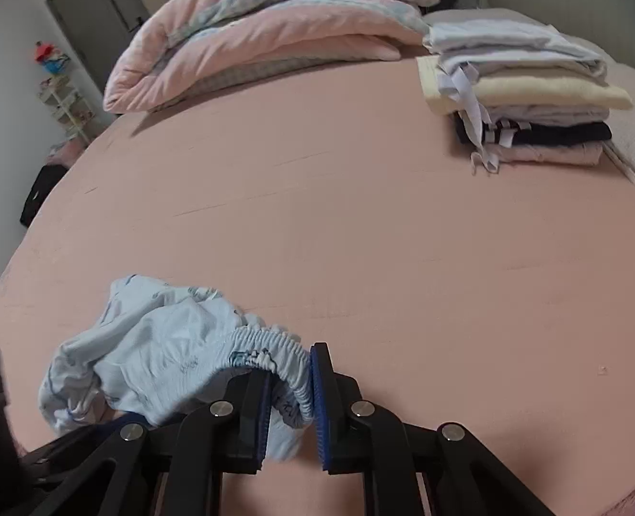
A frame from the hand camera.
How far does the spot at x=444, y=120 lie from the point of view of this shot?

It's 35.8 centimetres away.

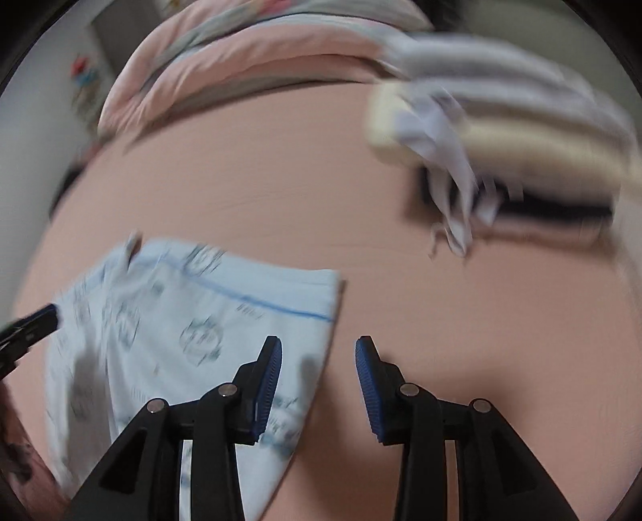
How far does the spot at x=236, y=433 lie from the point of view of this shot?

It's 6.2 centimetres away.

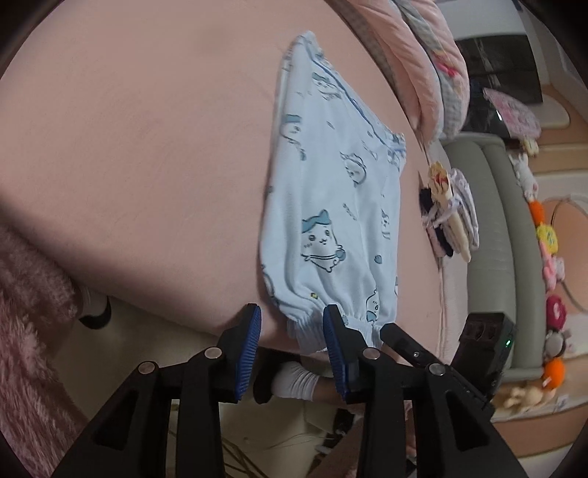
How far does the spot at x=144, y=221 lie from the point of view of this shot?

It's 10.0 centimetres away.

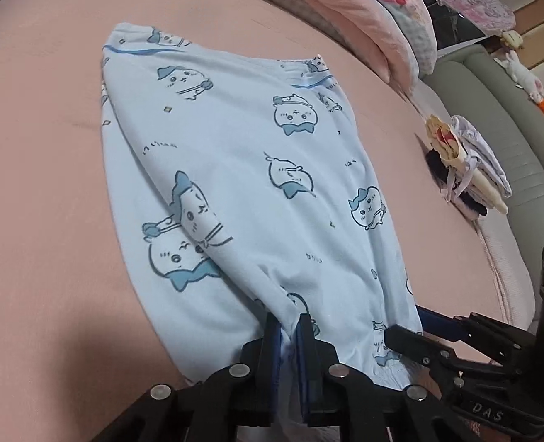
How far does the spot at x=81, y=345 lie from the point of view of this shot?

It's 8.4 centimetres away.

